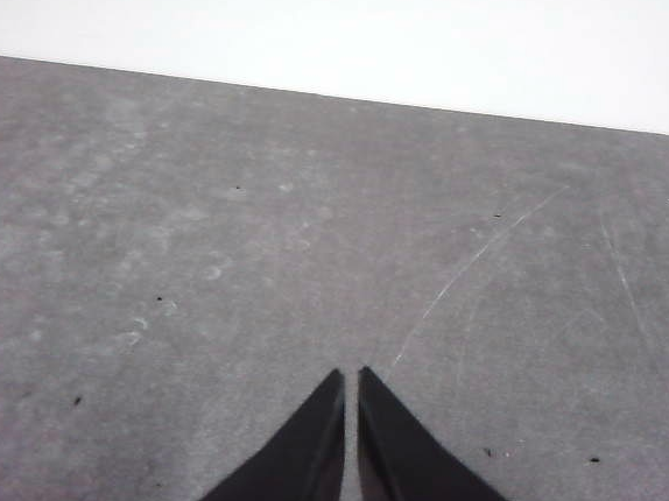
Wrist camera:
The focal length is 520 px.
Prompt: Which sits in front relative to the camera, the long pale scratch at (476, 258) or the point at (19, 16)?
[A] the long pale scratch at (476, 258) [B] the point at (19, 16)
Response: [A] the long pale scratch at (476, 258)

Prompt: Which would the camera see as farther away: the point at (342, 18) or the point at (168, 404)?
[A] the point at (168, 404) [B] the point at (342, 18)
Response: [B] the point at (342, 18)

Prompt: What's the z-distance of the point at (169, 113) from the camera?
[A] 0.116 m [B] 0.575 m [C] 0.198 m [D] 0.337 m
Response: [B] 0.575 m

Prompt: Is the point at (321, 125) nearer than 0.3 m to the camera or not?
[A] No [B] Yes
Response: [A] No

Prompt: I wonder if the point at (569, 104) is further away from the camera than the point at (416, 449).
[A] No [B] Yes
Response: [B] Yes

Prompt: Tell me the distance between the long pale scratch at (476, 258) and the point at (342, 18).
[A] 0.208 m [B] 0.700 m [C] 1.284 m [D] 0.381 m
Response: [D] 0.381 m

Prompt: Please determine how far apart the point at (416, 449) and the point at (169, 113) are.
[A] 0.557 m [B] 0.318 m
Response: [A] 0.557 m

Prompt: How far is it from the point at (569, 104) over to the point at (321, 125)?
[A] 0.324 m [B] 0.502 m [C] 0.777 m [D] 0.209 m
Response: [A] 0.324 m

